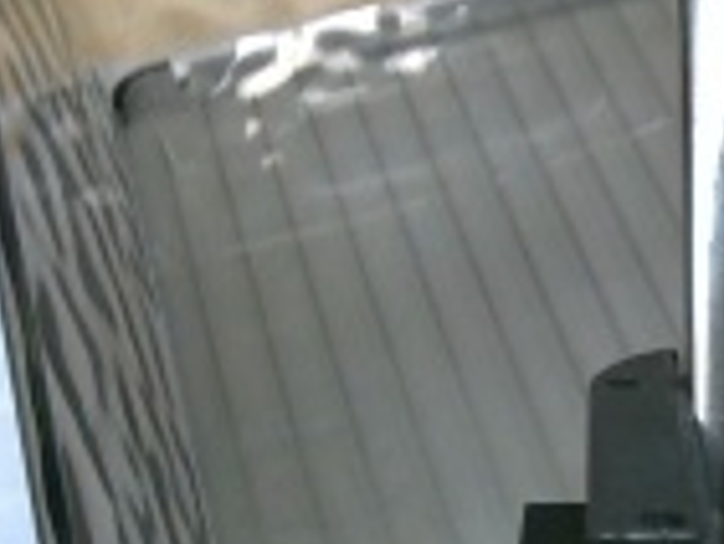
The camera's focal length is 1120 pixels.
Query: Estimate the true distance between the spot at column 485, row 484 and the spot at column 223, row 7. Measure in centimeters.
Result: 12.4 centimeters
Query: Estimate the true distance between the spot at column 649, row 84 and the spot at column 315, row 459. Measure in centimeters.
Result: 10.9 centimeters
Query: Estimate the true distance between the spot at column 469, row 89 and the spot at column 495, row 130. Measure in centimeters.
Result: 1.3 centimeters
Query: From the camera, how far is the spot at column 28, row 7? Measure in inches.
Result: 8.2 inches
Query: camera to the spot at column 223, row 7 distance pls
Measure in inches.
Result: 10.2 inches
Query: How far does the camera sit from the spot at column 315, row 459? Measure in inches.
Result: 7.9 inches
